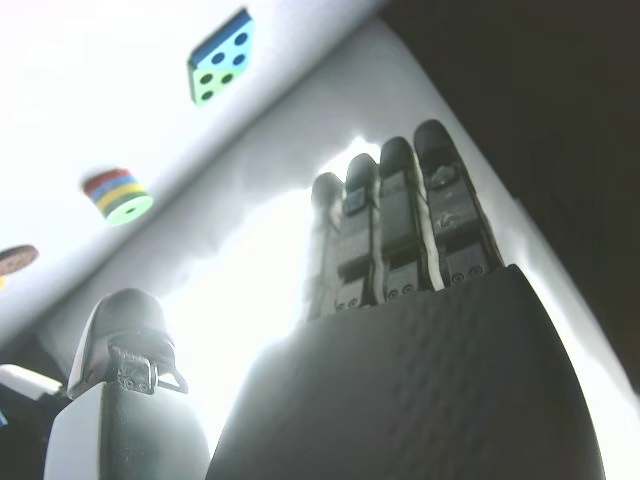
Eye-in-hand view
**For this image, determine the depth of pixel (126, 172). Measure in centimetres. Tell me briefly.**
Close to 30.3 centimeters.

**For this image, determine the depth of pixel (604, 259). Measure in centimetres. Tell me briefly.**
Close to 35.6 centimeters.

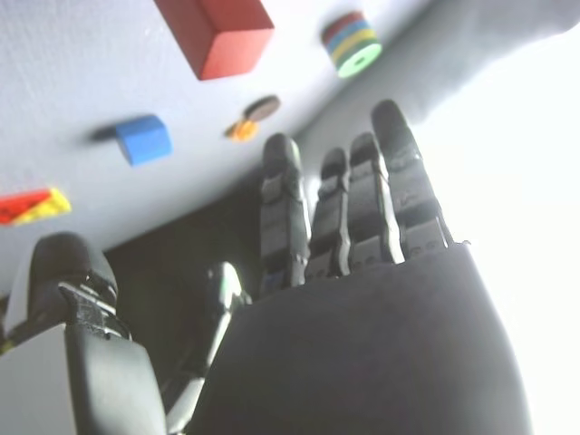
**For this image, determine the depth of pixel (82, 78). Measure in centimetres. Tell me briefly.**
Close to 16.3 centimeters.

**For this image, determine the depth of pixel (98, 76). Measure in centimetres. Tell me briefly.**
Close to 16.9 centimeters.

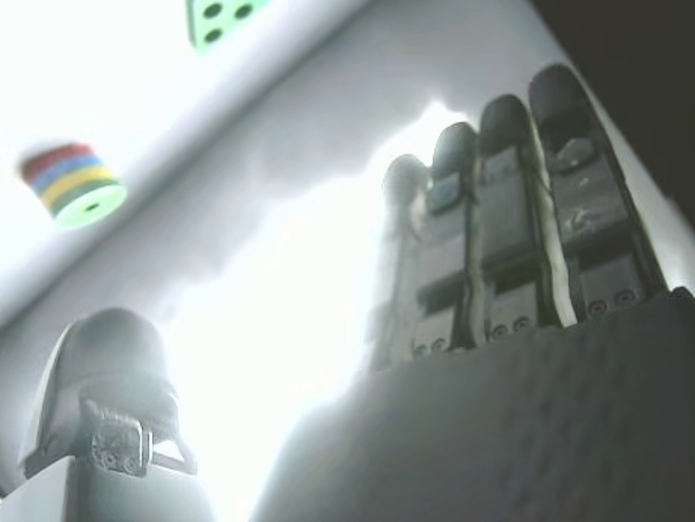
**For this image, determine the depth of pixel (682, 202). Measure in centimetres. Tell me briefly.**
Close to 34.3 centimeters.

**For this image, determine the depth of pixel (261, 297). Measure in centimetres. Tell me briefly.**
Close to 43.2 centimeters.

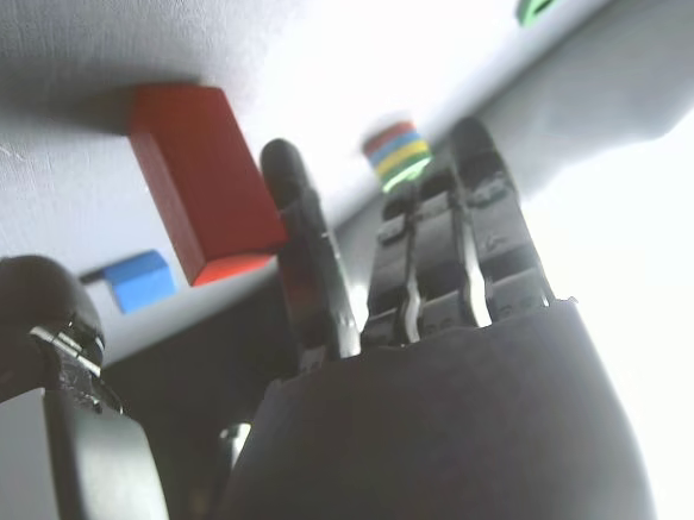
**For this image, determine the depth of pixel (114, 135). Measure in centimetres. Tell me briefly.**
Close to 13.6 centimeters.

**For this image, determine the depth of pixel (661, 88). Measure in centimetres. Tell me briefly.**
Close to 26.6 centimeters.

